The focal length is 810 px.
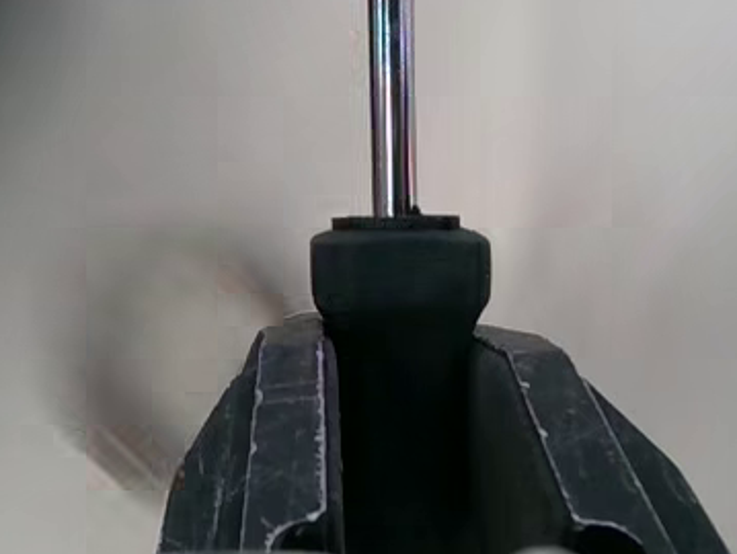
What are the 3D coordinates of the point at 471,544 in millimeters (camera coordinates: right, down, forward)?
(12, 31, 91)

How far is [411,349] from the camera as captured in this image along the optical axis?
0.091m

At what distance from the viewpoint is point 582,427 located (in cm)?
7.2

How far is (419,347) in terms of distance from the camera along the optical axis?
91 millimetres

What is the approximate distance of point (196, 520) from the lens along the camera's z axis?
6.3cm

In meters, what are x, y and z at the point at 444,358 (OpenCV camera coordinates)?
(0.009, 0.009, 0.091)

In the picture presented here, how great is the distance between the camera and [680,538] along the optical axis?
63 millimetres

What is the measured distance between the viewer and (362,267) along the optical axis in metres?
0.090

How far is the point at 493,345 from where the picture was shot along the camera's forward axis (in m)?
0.088

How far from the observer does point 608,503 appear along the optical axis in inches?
2.55

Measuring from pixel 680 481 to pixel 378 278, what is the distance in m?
0.038

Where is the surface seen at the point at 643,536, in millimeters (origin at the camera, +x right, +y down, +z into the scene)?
(21, 20, 62)

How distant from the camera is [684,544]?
0.207 ft
